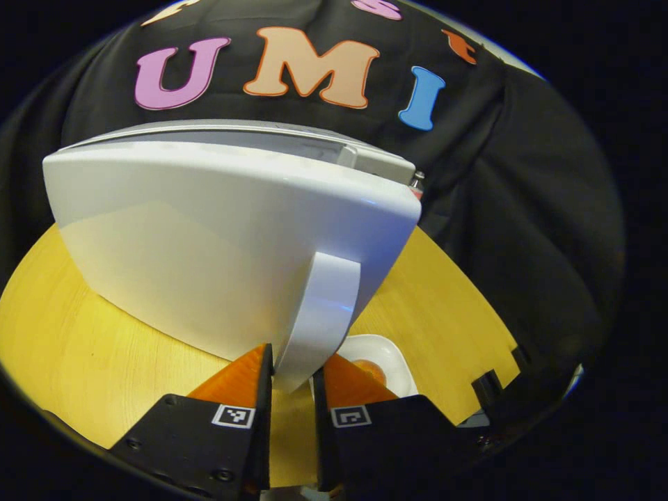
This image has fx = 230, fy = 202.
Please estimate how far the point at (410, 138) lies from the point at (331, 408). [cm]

72.5 centimeters or so.

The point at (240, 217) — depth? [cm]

Somewhere near 10.0 centimeters.

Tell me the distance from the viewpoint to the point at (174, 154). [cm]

8.1 centimeters or so.

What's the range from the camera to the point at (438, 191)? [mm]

Estimated at 730 millimeters.

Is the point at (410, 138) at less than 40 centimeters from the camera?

No

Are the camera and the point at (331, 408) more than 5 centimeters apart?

Yes

